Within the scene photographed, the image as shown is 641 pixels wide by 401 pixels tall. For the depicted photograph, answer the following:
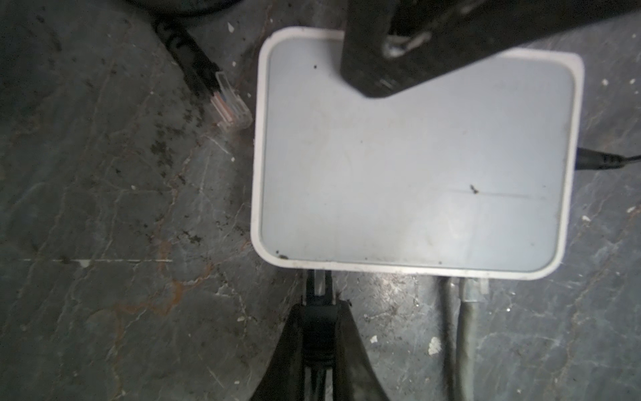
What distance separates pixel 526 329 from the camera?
10.0 centimetres

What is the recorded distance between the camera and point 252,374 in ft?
0.323

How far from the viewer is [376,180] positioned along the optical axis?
0.077 m

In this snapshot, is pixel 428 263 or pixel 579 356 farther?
pixel 579 356

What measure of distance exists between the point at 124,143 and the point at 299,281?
0.089 m

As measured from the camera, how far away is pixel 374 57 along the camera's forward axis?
63mm

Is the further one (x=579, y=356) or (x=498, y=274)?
(x=579, y=356)

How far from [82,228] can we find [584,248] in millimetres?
215

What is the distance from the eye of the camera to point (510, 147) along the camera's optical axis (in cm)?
7.9

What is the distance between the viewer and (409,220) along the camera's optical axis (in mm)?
79

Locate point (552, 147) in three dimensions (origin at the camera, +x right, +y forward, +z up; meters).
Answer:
(0.083, 0.080, 0.014)

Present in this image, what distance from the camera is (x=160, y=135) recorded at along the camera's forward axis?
9.0 cm

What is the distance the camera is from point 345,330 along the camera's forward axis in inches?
3.01

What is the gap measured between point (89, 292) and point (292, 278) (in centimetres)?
8.5

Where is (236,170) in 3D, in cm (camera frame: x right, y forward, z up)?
(-3.4, 9.2, 0.7)

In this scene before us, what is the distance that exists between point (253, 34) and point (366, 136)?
2.33 inches

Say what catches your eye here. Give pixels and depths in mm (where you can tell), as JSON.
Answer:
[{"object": "grey cable", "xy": [464, 329]}, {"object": "spare plug", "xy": [230, 104], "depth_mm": 81}, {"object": "black plug", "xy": [317, 282]}, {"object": "scratched worktop", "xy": [103, 243], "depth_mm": 93}, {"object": "white switch", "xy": [416, 173], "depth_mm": 78}]

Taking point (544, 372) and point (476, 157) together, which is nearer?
point (476, 157)
